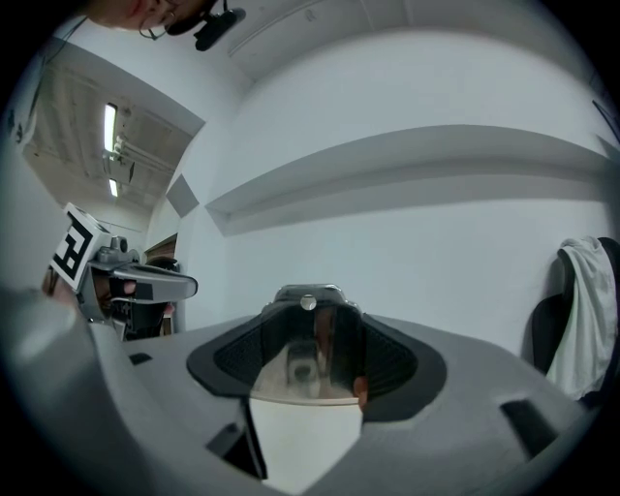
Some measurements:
What distance separates pixel (x=230, y=215) from the camera in millimetres? No need to be exact.
861 mm
What's the depth of pixel (x=303, y=241) in this frame in millimetres? No need to be exact.
556 mm
From the camera, how far is pixel (x=375, y=190) in millimetres? No need to be exact.
463 mm
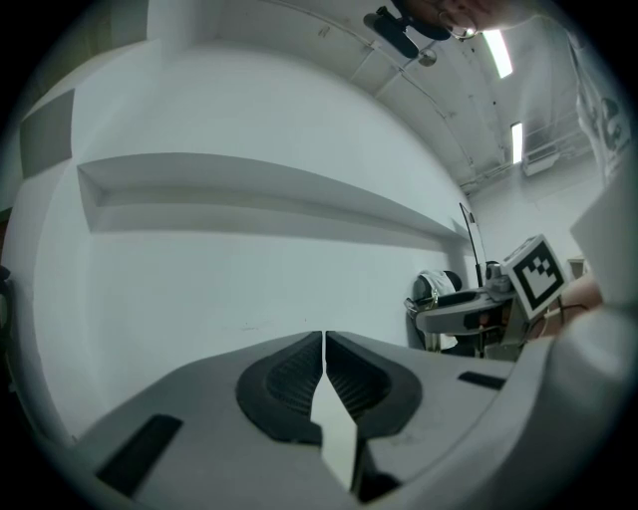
What distance separates pixel (x=399, y=173) from the camera in millimetres? No need to be exact.
728 mm
What's the depth of pixel (x=279, y=272) in this frame in millimetres? No need to be exact.
478 mm
From the camera, how far is pixel (x=386, y=315) in millimetres? No need to be exact.
652 mm
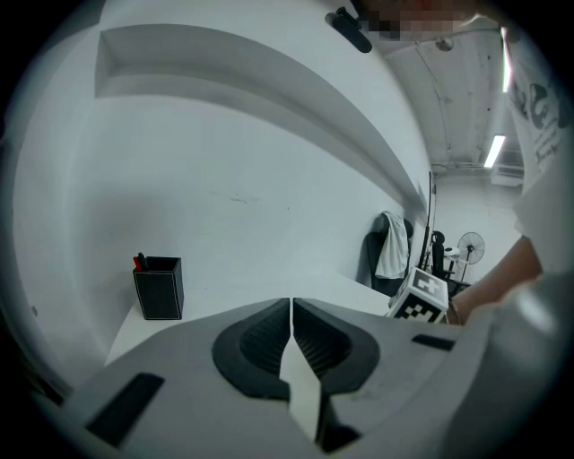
What distance separates pixel (x=250, y=241) from the camera in millimetres? No need to be exact.
425 mm
What's the depth of pixel (x=330, y=270) in this frame in millimetres? No need to be exact.
653 mm
From the camera, how far is pixel (x=239, y=258) in millimetres? No need to be exact.
412 mm
